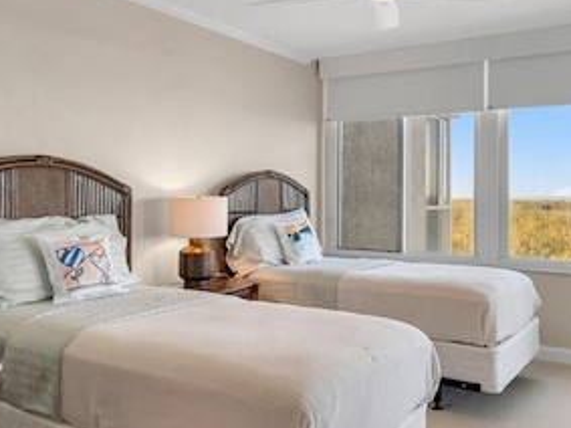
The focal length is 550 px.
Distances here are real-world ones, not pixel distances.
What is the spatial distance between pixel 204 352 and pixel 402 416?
2.59 feet

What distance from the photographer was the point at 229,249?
4290mm

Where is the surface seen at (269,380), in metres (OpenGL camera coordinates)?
(-0.04, -0.49, -1.63)

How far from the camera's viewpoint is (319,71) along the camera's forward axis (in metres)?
5.34

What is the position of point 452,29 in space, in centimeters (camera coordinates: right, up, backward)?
(134, 145, -419)

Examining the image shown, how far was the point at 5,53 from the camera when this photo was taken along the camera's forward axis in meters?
3.13

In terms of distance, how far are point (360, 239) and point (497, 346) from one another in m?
2.41

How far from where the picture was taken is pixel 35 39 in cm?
325

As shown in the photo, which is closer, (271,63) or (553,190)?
(553,190)

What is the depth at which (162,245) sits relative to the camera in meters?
3.97

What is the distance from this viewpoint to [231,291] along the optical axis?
11.9 feet

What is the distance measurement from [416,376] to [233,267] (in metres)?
2.31

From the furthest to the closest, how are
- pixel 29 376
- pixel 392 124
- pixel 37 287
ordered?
1. pixel 392 124
2. pixel 37 287
3. pixel 29 376

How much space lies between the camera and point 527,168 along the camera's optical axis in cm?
424

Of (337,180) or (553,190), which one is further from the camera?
(337,180)

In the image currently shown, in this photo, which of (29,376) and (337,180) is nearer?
(29,376)

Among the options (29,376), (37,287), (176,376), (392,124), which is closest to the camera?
(176,376)

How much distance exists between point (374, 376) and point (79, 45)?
268cm

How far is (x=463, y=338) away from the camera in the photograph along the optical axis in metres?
3.06

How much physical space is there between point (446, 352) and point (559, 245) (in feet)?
5.42

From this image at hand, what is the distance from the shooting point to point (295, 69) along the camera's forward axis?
514 centimetres

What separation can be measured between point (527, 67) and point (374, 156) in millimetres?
1638

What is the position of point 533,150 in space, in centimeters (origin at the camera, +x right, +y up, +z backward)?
(202, 51, -421)
